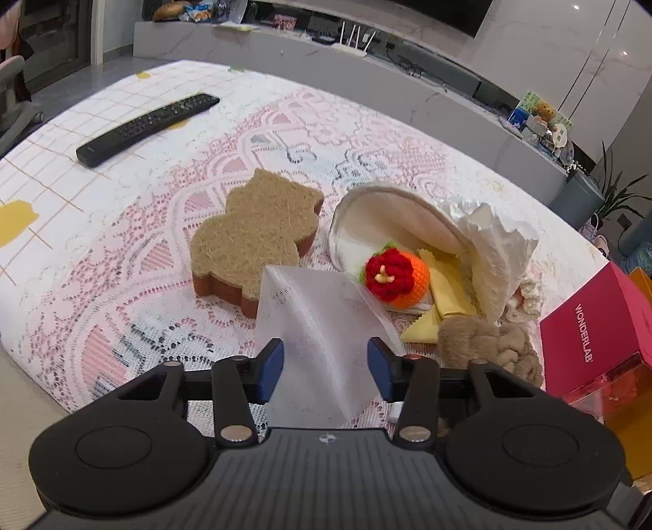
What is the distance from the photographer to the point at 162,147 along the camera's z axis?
0.291 meters

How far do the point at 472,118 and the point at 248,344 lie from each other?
1682 mm

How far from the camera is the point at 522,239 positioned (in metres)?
0.178

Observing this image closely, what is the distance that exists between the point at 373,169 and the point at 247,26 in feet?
5.847

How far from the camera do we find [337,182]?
329mm

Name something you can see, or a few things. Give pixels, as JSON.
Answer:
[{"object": "glossy marble wall", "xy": [579, 49]}]

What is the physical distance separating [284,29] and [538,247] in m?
1.912

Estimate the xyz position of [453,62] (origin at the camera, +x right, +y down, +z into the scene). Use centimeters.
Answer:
(73.2, -123.9, 136.2)

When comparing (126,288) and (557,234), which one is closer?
(126,288)

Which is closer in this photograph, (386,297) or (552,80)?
(386,297)

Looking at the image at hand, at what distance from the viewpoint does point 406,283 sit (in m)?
0.194

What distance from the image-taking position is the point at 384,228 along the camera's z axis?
243mm

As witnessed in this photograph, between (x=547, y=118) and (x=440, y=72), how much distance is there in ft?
2.320

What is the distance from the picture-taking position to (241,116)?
37.1 cm

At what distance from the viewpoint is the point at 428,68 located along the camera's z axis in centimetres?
144.1

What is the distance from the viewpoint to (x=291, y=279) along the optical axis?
160 millimetres

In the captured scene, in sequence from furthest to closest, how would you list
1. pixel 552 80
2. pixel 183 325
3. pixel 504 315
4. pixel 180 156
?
pixel 552 80, pixel 180 156, pixel 504 315, pixel 183 325

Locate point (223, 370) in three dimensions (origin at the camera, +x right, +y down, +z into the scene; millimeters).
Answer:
(-33, 30, 88)
